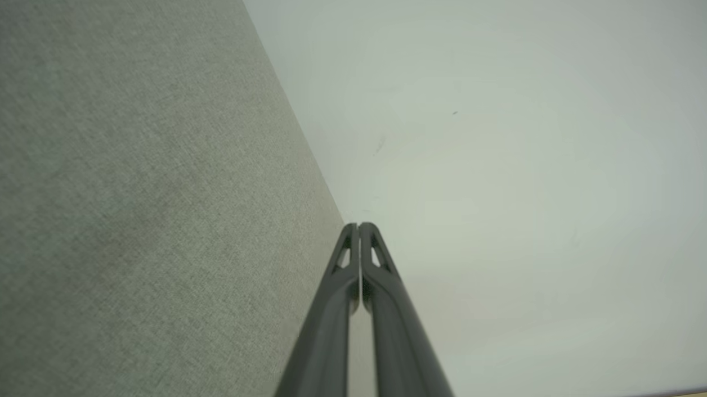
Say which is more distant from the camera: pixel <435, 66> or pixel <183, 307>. Pixel <435, 66>.
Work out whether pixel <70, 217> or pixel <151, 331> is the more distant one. Pixel <151, 331>.
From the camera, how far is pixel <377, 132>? ~0.598 meters.
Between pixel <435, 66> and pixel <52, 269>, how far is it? ~0.566 meters.
